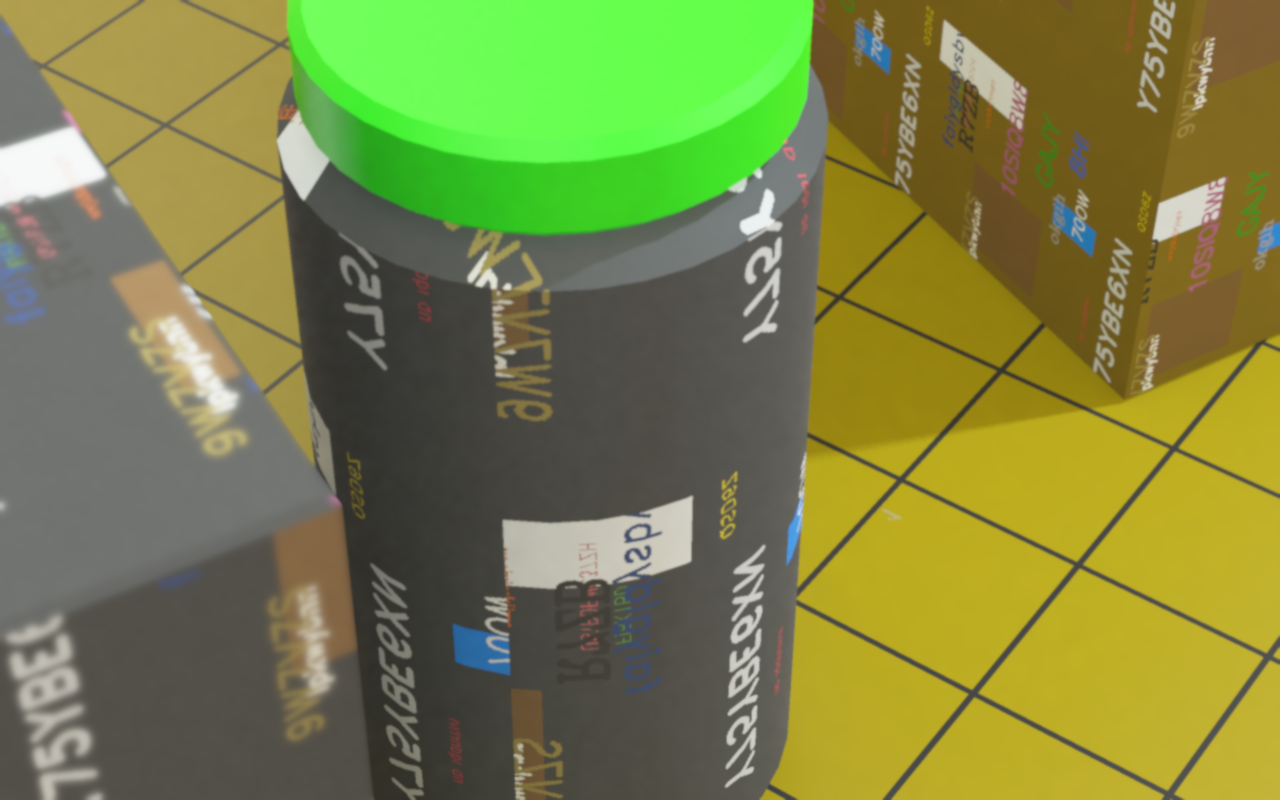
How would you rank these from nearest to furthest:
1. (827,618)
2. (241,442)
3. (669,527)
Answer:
(241,442)
(669,527)
(827,618)

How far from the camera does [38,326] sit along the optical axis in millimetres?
196

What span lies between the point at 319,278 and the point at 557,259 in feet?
0.124

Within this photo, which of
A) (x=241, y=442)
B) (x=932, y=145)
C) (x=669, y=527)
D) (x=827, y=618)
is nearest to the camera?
(x=241, y=442)

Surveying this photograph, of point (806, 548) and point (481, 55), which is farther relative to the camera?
point (806, 548)

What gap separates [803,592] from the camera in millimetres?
461

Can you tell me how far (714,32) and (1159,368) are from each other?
0.640 feet

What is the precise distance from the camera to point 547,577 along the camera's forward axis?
35.8cm

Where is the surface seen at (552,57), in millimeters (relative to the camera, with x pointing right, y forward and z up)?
(-11, 325, 43)

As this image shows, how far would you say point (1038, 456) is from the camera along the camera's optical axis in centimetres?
48.7

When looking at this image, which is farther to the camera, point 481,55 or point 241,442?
point 481,55

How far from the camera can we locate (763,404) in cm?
35.5

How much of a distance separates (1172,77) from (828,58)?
4.67 inches

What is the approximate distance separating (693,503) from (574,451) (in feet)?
0.074

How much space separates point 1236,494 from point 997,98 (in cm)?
8.9

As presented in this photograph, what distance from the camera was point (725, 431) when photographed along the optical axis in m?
0.351

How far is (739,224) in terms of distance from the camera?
0.330 metres

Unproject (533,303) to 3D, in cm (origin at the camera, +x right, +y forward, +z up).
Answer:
(-1.3, 32.4, 1.2)

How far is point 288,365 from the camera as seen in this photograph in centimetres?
50.5

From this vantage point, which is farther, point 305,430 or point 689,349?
point 305,430

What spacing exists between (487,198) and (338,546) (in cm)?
13.7

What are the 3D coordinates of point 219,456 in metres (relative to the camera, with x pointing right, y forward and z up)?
(-0.030, 0.185, -0.004)

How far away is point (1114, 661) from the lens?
450mm
